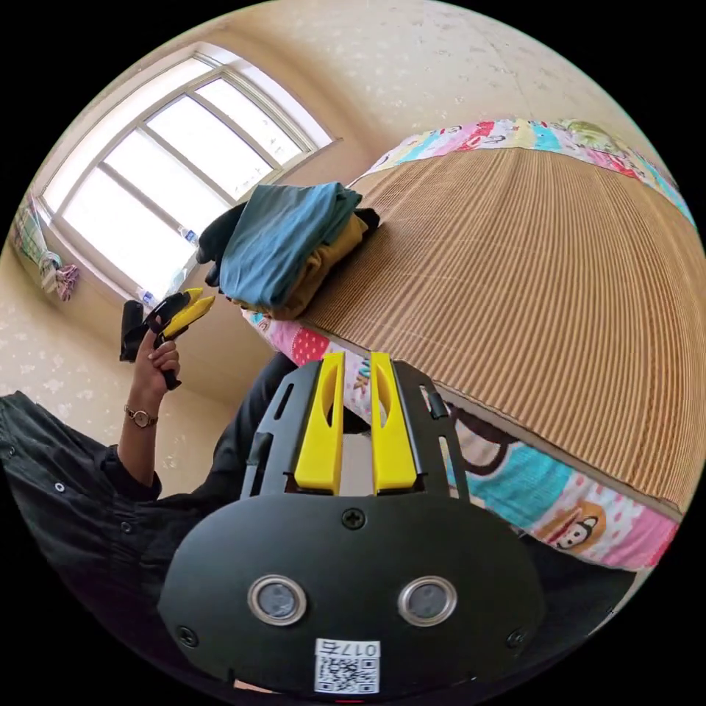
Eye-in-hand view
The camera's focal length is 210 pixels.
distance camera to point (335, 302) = 13.3 in
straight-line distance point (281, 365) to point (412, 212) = 16.4 in
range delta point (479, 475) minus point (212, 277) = -13.3 in
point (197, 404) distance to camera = 42.5 in
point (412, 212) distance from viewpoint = 14.0 in
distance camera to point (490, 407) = 5.7 in
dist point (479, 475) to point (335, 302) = 12.2 in
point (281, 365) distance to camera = 15.4 in
